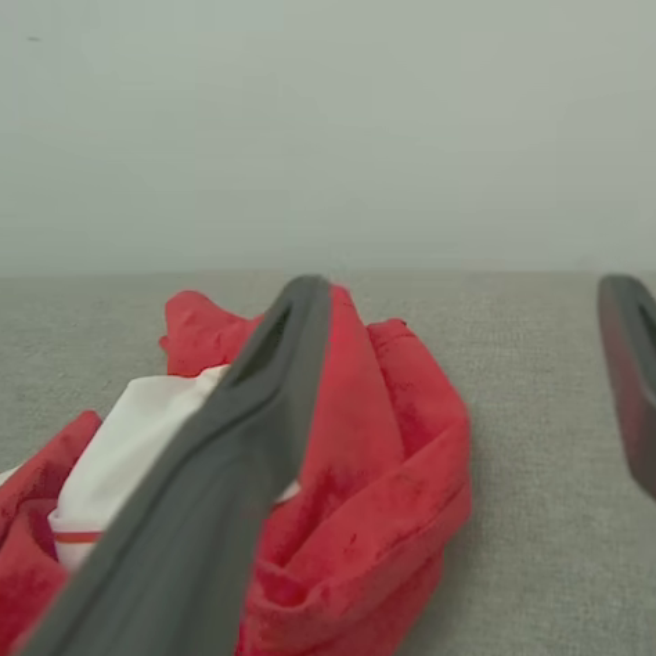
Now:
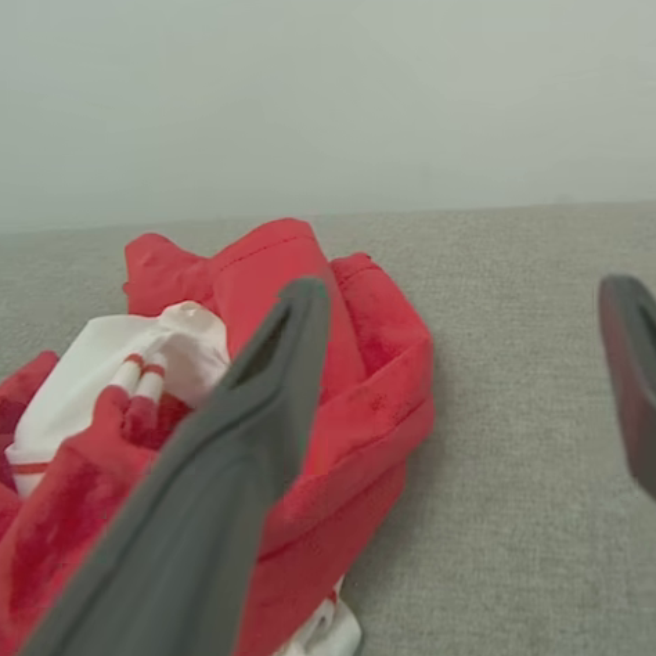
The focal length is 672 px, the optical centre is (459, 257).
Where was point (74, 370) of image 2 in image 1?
[116, 434]
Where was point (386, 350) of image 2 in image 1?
[424, 426]
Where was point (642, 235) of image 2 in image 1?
out of view
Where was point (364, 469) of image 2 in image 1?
[409, 560]
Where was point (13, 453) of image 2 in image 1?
[55, 520]
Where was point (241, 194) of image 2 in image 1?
[271, 243]
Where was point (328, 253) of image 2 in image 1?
[364, 317]
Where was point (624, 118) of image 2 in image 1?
[653, 184]
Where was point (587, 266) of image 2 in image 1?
hidden
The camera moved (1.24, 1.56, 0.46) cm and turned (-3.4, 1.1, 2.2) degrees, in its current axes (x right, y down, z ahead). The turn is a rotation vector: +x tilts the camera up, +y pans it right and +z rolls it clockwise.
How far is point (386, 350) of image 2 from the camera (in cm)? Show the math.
Match in image 1: (424, 426)
Lens distortion: small
With the camera's turn undone = (424, 426) rotated by (3.4, -1.1, -2.2) degrees = (417, 386)
Shift in y = 386 - 350 = 36 px
Pixels from centre = 386 - 257 = 129 px
Depth = (focal length * move down - pixels from centre * move ahead) / shift = (672 * 1.56 - 129 * 0.46) / 36 = (1048.32 - 59.34) / 36 = 988.98 / 36 = 27.5 cm
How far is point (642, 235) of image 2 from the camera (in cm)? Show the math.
Match in image 1: out of view, so can't triangulate
Depth by eye ~ 38.2 cm
